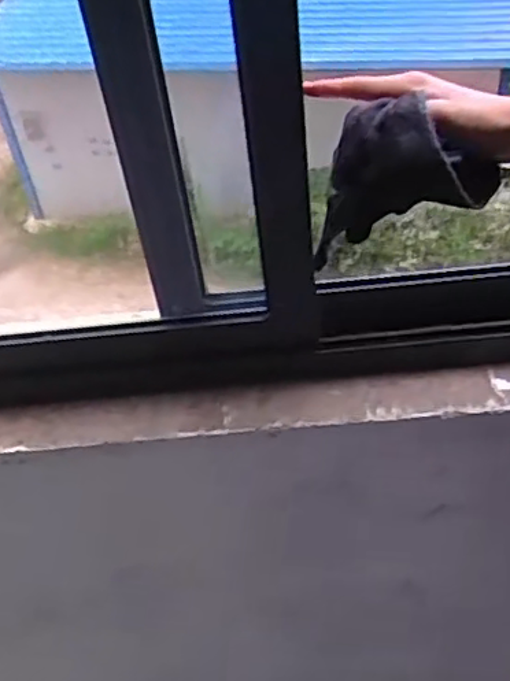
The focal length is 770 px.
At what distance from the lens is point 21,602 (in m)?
1.04

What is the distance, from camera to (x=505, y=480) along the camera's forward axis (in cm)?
86.2

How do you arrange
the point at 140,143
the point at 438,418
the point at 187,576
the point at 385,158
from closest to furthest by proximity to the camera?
1. the point at 385,158
2. the point at 140,143
3. the point at 438,418
4. the point at 187,576

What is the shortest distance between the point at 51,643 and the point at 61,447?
1.557 ft

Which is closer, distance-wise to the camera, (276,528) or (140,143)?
(140,143)

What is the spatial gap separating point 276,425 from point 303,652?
527 millimetres

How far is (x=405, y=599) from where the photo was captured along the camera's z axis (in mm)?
1027

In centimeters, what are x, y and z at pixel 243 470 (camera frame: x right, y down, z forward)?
(-1.3, 14.3, 84.7)

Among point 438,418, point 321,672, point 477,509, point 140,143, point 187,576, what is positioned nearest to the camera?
point 140,143

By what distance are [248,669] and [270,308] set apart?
0.68m

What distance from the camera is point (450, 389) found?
78.7cm

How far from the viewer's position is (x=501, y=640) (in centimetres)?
111.2

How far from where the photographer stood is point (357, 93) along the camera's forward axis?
0.60m

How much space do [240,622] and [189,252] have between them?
22.74 inches

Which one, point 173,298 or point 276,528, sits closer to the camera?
point 173,298

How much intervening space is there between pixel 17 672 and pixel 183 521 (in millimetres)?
456

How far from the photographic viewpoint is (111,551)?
955 millimetres

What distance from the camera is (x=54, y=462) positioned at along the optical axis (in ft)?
2.63

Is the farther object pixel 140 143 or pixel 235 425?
pixel 235 425

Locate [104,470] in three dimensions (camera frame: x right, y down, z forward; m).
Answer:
(-0.162, 0.141, 0.832)

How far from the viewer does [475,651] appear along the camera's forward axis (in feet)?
3.74

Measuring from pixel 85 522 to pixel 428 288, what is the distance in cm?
48.1

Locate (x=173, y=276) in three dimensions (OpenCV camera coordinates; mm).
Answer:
(-81, -64, 765)
